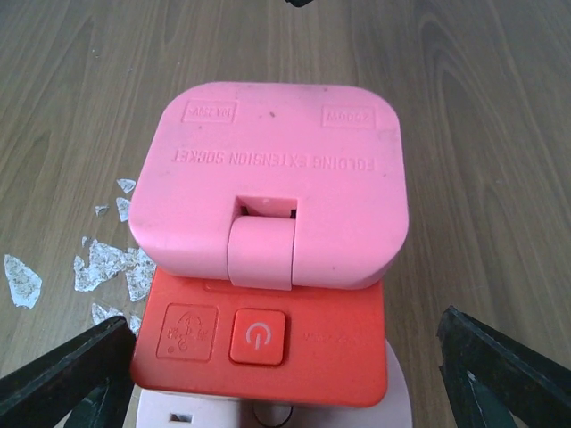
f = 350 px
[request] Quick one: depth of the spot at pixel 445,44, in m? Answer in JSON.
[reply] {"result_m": 0.261}
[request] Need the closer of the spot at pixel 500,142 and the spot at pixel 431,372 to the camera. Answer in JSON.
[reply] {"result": "spot at pixel 431,372"}
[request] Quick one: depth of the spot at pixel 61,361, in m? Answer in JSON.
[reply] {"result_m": 0.066}
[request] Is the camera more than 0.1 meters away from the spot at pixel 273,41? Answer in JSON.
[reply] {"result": true}
